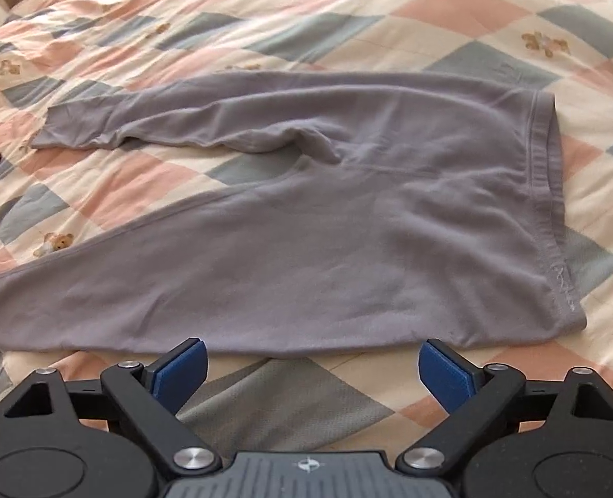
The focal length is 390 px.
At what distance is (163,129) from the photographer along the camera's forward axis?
50.6cm

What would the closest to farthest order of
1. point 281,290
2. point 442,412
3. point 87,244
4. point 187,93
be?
point 442,412 < point 281,290 < point 87,244 < point 187,93

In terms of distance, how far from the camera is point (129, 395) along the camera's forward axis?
0.076 m

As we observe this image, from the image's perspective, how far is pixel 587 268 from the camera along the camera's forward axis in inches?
12.02

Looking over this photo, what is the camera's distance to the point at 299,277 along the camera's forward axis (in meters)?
0.350

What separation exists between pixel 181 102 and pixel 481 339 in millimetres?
514

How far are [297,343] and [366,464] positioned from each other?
0.885ft

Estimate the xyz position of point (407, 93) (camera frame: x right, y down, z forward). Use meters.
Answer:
(0.120, -0.187, 0.427)

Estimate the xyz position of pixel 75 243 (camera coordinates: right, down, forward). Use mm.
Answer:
(-308, -10, 451)

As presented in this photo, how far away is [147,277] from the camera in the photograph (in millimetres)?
387

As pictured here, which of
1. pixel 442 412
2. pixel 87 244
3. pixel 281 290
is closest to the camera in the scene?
pixel 442 412

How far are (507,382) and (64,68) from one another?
1050 millimetres

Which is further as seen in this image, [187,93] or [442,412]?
[187,93]

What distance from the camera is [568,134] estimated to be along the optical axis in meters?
0.368

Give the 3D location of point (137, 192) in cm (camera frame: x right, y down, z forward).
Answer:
(-21.4, -7.2, 45.4)

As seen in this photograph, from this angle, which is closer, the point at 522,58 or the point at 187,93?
the point at 522,58

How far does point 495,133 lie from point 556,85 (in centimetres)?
15.5

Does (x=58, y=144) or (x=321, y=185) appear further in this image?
(x=58, y=144)

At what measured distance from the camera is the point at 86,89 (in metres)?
0.642

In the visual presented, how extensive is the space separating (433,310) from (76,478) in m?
0.293

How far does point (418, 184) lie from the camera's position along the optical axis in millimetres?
364

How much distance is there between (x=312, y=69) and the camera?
517 mm

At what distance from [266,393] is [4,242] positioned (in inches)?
19.38
